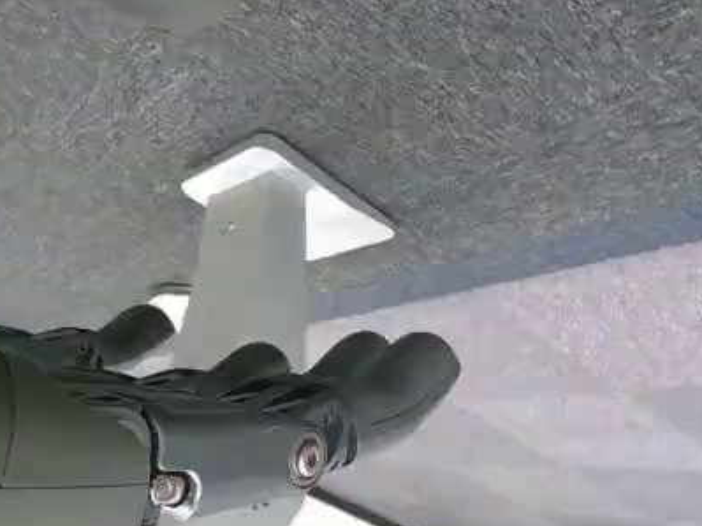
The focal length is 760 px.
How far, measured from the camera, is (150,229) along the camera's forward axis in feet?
4.968

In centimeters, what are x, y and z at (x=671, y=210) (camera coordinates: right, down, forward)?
(42.3, -7.3, 108.2)

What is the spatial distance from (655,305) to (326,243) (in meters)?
0.539

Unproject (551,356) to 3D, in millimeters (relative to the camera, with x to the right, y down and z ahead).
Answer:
(380, 178, 1557)

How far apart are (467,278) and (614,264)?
0.810 ft

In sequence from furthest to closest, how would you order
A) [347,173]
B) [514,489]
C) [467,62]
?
[514,489], [347,173], [467,62]

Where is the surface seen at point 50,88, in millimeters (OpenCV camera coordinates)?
(-483, -280, 1157)

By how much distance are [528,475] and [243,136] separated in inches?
59.23

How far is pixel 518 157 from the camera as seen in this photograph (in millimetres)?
1057

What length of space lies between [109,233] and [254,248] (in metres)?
0.568

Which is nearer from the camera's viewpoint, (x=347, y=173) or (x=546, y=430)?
(x=347, y=173)

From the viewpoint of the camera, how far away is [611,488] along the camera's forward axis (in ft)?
7.124

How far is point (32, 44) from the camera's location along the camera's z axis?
1071 millimetres

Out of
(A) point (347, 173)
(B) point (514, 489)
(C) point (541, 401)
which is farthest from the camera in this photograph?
(B) point (514, 489)

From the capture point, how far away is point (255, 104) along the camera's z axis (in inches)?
42.40

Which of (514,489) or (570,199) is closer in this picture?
(570,199)

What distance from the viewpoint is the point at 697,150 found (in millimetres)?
972

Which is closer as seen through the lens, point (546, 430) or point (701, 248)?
point (701, 248)

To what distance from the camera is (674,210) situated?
1.081 m

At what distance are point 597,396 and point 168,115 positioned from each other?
106.5cm

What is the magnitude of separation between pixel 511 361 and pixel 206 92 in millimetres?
883

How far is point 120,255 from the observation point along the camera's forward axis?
65.19 inches

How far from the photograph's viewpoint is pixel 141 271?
67.11 inches
